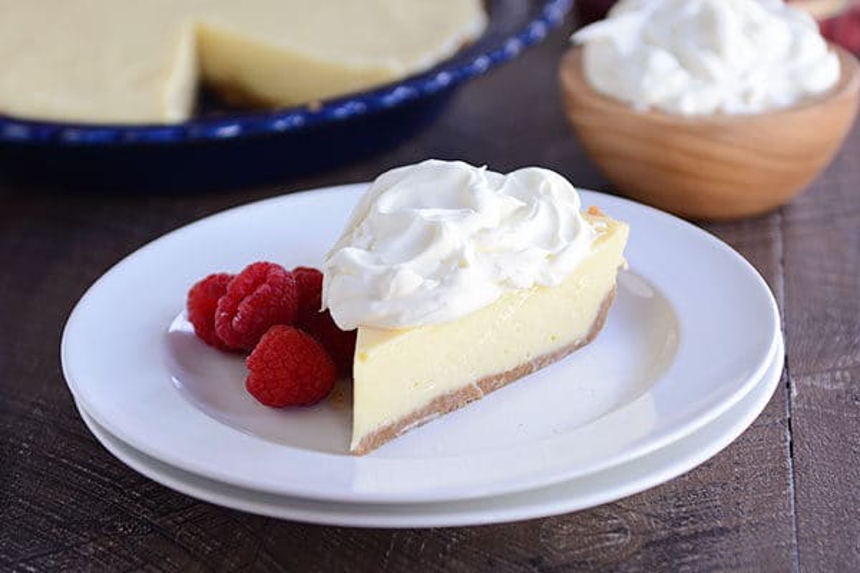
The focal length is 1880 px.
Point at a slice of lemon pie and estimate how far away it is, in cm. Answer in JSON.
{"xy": [463, 287], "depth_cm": 49.7}
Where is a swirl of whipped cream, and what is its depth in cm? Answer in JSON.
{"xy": [452, 242], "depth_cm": 50.2}
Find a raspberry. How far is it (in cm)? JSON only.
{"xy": [290, 368], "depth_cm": 50.9}
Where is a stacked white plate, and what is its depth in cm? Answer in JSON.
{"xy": [452, 460], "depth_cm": 47.4}
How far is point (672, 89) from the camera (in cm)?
62.7
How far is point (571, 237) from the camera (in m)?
0.524
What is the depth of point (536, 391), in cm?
52.5
